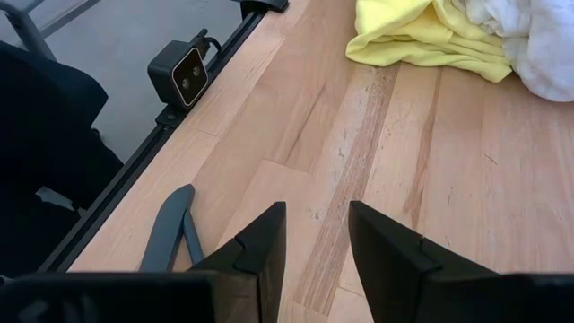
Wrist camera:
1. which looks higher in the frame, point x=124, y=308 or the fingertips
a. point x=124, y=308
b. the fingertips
b
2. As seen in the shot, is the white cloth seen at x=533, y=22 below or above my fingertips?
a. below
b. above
b
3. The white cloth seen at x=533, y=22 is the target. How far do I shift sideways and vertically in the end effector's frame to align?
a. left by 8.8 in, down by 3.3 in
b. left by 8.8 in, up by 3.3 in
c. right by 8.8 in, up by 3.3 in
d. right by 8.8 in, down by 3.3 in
c
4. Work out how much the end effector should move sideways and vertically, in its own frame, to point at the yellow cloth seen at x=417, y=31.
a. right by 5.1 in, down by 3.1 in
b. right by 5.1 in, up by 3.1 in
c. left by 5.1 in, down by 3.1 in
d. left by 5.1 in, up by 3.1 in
b
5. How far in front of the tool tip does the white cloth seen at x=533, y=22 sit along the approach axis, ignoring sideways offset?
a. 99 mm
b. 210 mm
b
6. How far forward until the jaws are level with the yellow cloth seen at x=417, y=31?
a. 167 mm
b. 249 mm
b
